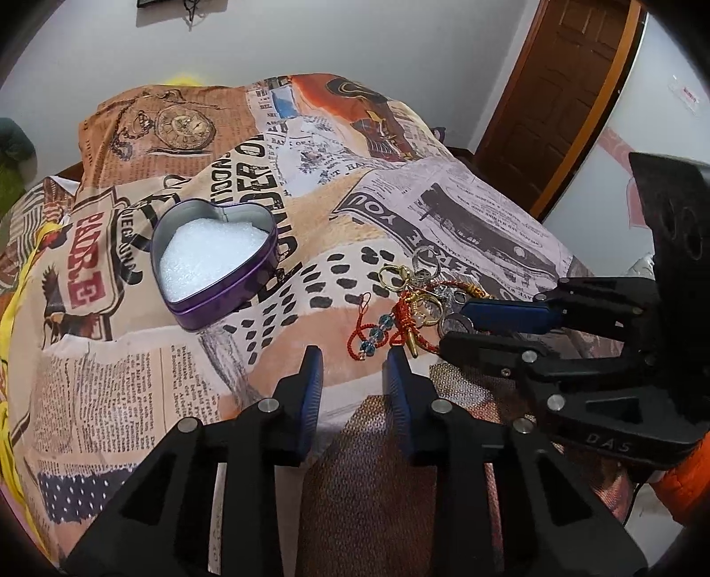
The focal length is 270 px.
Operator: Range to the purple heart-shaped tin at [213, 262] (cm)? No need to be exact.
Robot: 17 centimetres
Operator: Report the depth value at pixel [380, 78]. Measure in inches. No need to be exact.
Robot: 48 inches
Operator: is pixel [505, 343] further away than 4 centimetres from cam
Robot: yes
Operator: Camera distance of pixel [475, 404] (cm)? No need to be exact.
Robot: 11 centimetres
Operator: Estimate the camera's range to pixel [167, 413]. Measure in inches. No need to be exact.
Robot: 5 inches
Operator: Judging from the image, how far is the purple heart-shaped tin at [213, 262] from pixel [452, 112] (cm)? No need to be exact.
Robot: 204 centimetres
